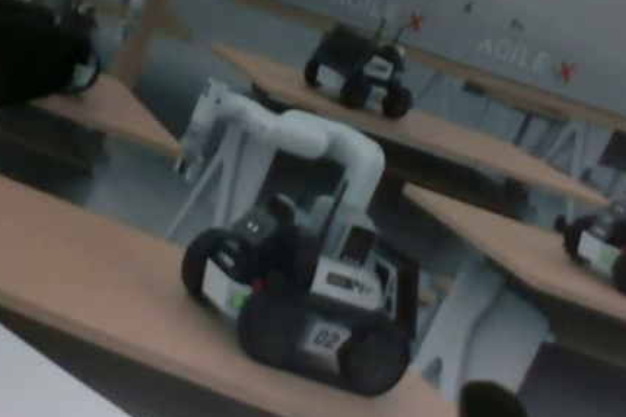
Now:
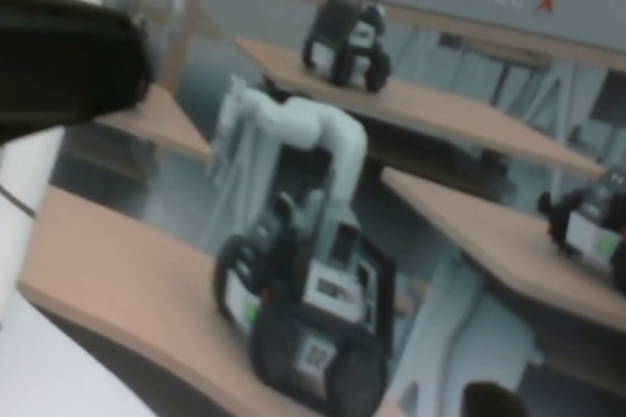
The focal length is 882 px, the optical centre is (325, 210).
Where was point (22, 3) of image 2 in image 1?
moved
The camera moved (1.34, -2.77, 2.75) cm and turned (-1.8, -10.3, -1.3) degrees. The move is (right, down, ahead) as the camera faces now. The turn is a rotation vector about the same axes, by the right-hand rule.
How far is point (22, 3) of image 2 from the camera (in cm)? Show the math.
Match in image 1: it moved, so can't triangulate
Depth ≈ 18.4 cm
